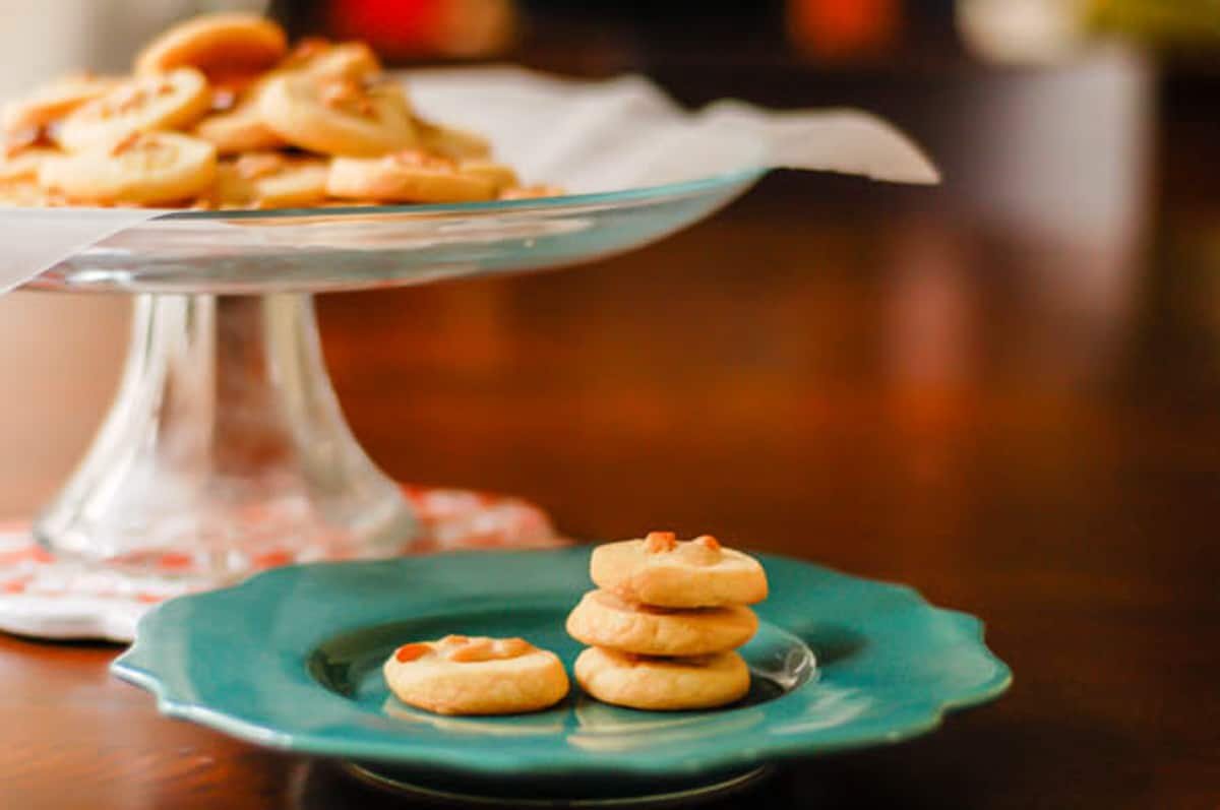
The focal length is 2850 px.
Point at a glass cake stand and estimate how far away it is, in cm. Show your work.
Pixel: (266, 383)
Edge pixels: (35, 530), (754, 170)
Apparent size = √((754 − 35)² + (530 − 170)²) = 804 px
True size ≈ 25.6 cm
Depth = focal length × true size / apparent size = 2850 × 25.6 / 804 = 90.7 cm
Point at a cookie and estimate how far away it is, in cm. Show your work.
Pixel: (658, 627)
Edge pixels: (567, 620), (752, 632)
Apparent size = √((752 − 567)² + (632 − 620)²) = 185 px
True size ≈ 4.4 cm
Depth = focal length × true size / apparent size = 2850 × 4.4 / 185 = 67.8 cm
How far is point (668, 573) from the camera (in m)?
0.664
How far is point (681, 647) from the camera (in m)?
0.671
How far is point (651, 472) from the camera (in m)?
1.060
